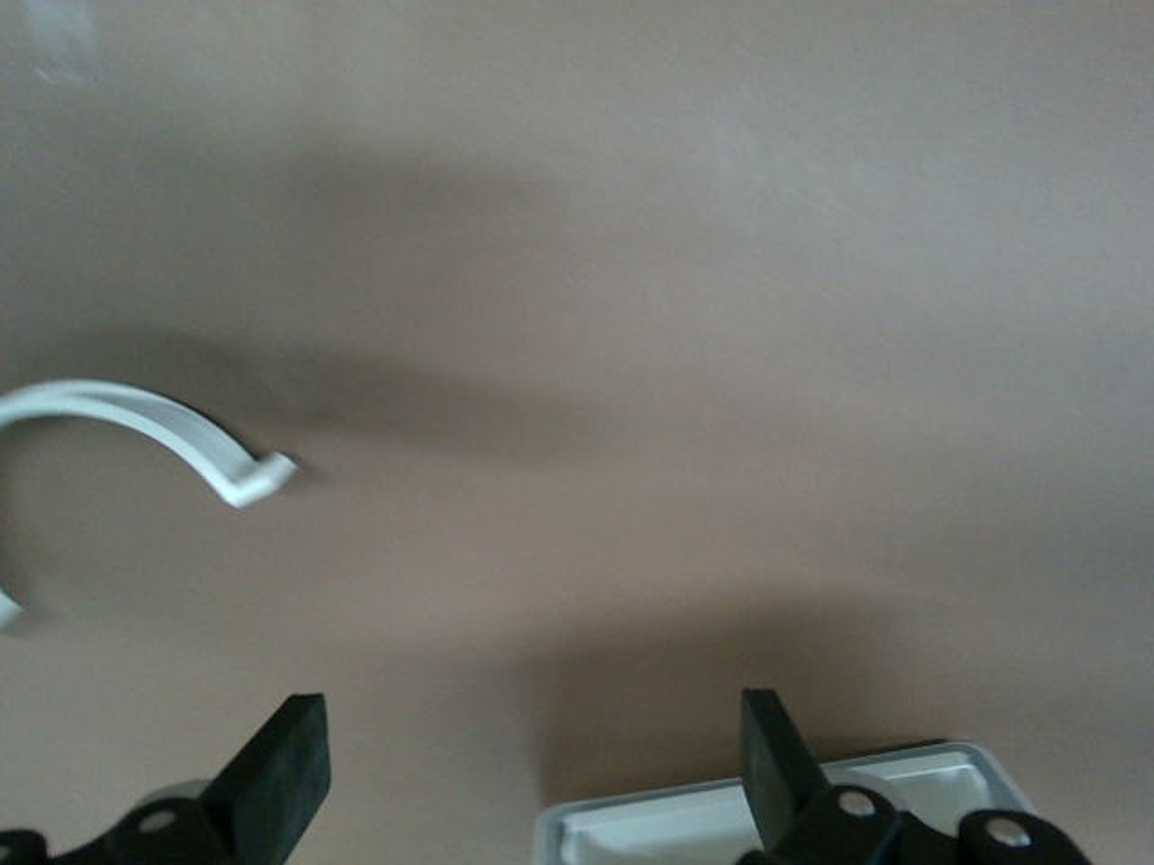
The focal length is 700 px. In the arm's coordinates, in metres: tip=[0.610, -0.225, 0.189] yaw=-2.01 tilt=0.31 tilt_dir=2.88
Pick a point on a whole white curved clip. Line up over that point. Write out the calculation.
Whole white curved clip: at (242, 478)
Where the gripper would land: (537, 415)
Offset right in the picture ≈ -0.141 m
Offset up in the picture ≈ -0.020 m
Picture right, in the arm's axes = (cos(yaw), sin(yaw)) = (cos(-2.01), sin(-2.01)) = (-0.425, -0.905)
Picture up, in the arm's axes = (-sin(yaw), cos(yaw)) = (0.905, -0.425)
Move = offset right × picture right + offset up × picture up = -0.141 × (-0.425, -0.905) + (-0.020) × (0.905, -0.425) = (0.042, 0.136) m
Goal = tip + move = (0.610, -0.225) + (0.042, 0.136) = (0.652, -0.089) m
Length of the move = √(0.042² + 0.136²) = 0.142 m
Lined up already (within 0.02 m)? 0.142 ≥ 0.02, so no
